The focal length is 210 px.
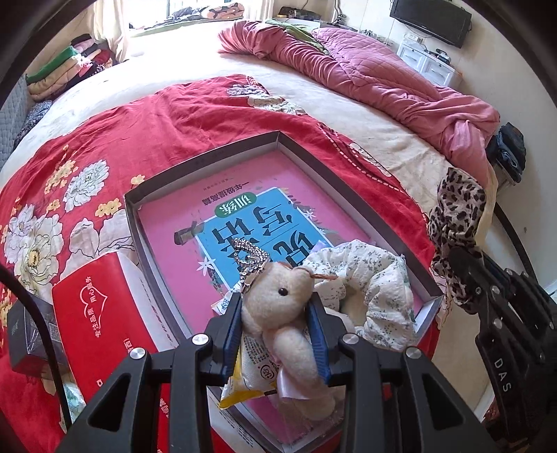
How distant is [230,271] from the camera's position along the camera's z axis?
0.20 meters

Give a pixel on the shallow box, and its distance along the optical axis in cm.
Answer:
(205, 157), 23.8 cm

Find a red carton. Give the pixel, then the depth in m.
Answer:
(101, 314), 0.089 m

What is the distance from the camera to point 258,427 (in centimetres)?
12.6

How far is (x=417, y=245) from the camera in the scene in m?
0.24

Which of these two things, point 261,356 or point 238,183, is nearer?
point 261,356

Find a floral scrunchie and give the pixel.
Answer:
(376,286)

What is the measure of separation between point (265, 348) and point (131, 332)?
0.08 metres

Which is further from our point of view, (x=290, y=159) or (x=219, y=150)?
(x=290, y=159)

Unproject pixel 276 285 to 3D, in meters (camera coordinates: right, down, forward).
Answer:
(0.000, 0.021, 0.109)

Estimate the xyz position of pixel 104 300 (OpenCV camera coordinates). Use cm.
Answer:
(-10.2, 3.4, 9.4)

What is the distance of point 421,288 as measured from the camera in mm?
201

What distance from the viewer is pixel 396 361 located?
0.07 meters

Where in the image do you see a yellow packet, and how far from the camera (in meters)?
(251, 380), 0.105 meters

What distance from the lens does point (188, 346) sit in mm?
71

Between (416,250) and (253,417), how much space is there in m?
0.27

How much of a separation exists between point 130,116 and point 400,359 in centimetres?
56.9

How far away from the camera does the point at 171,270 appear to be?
0.622ft

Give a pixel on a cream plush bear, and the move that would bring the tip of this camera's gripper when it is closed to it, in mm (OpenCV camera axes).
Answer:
(279, 307), offset (1, -4, -28)

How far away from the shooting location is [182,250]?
20.1 centimetres

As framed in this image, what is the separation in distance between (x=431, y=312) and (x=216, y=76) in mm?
735

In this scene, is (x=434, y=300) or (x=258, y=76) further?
(x=258, y=76)
